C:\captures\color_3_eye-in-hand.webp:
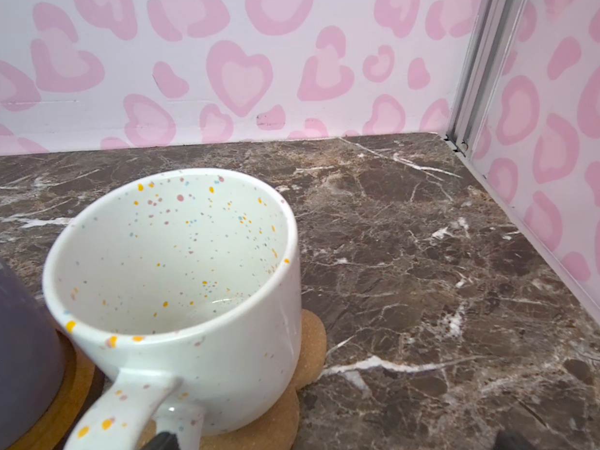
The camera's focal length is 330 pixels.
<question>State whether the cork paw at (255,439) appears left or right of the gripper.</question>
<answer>left</answer>
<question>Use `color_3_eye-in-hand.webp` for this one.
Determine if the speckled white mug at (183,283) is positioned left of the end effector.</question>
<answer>yes</answer>
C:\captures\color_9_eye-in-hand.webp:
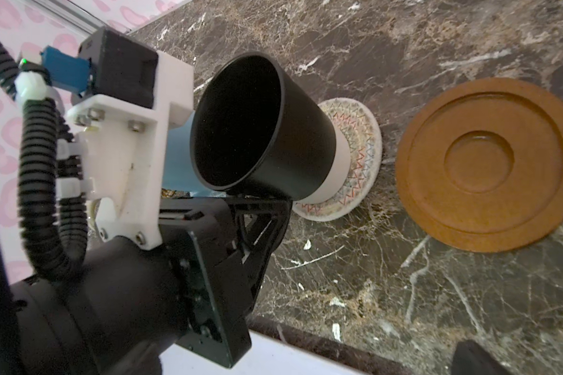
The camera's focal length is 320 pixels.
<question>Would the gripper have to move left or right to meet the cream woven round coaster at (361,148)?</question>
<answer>right</answer>
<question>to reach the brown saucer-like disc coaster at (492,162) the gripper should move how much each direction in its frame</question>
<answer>right: 4.9 inches, then up: 0.1 inches, then forward: 4.9 inches</answer>
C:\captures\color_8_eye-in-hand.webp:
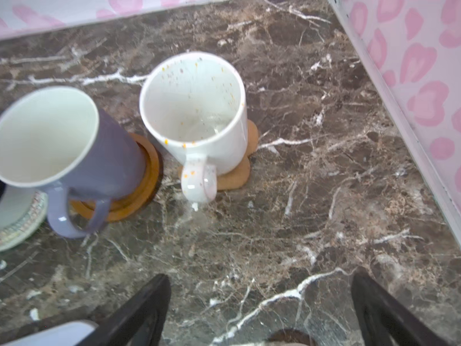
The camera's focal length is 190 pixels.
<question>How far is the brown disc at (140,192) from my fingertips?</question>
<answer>7.9 inches</answer>
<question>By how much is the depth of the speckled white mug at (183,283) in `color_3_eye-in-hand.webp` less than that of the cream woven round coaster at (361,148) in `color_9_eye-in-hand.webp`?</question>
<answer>3.2 inches</answer>
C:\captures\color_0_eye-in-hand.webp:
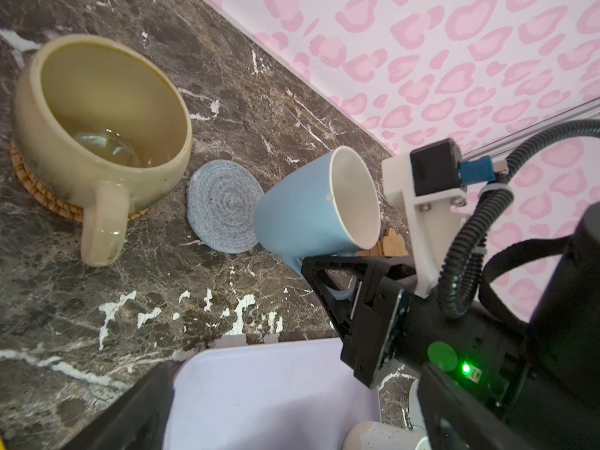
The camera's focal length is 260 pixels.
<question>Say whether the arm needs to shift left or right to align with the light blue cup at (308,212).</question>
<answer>right</answer>
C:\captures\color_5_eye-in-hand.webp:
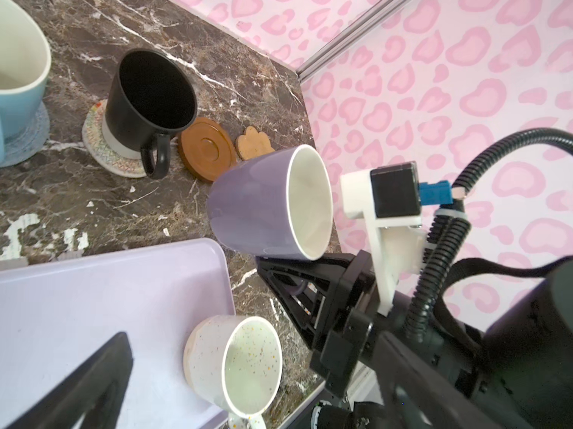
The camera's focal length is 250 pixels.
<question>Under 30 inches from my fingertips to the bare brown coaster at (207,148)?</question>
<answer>yes</answer>
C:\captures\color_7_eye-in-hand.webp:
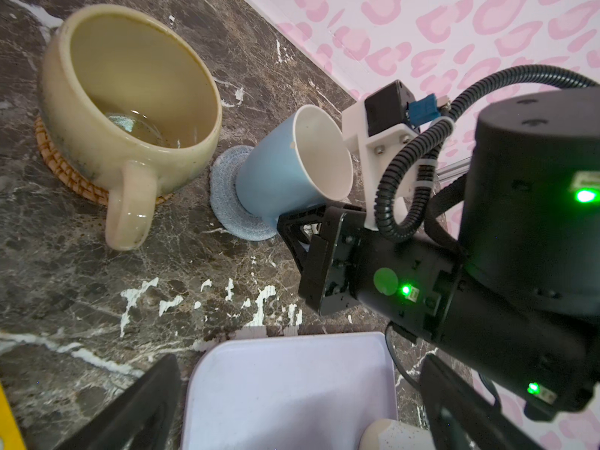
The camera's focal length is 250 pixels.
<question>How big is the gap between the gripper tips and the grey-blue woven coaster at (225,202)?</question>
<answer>7.8 inches</answer>
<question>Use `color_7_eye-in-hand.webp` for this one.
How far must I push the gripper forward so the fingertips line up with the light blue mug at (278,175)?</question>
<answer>5.7 inches</answer>
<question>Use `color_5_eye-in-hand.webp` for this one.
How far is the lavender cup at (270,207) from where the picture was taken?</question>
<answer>7.4 inches</answer>
